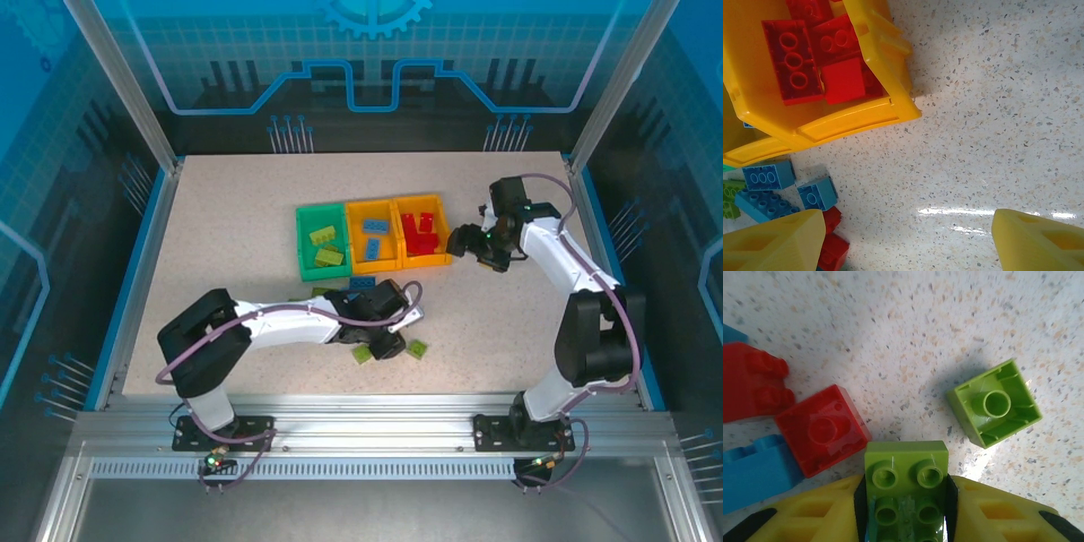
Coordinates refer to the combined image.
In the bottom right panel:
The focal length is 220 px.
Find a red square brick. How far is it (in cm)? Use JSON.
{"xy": [822, 429], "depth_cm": 10.0}
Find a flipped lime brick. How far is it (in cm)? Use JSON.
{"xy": [995, 403], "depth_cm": 11.0}
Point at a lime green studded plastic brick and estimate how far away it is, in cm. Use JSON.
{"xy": [904, 466], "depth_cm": 8.3}
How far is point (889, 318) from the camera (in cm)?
12.3
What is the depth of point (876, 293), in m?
0.123
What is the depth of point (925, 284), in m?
0.124
